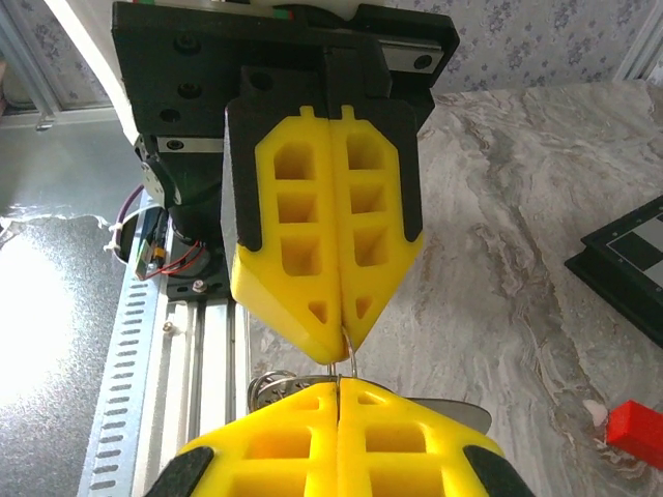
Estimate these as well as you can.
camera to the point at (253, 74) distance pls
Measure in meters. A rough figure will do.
0.11

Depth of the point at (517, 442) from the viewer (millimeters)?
325

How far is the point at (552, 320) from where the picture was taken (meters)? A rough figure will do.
0.40

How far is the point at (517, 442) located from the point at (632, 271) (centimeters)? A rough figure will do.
20

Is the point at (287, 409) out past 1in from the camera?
yes

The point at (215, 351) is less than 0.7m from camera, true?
yes

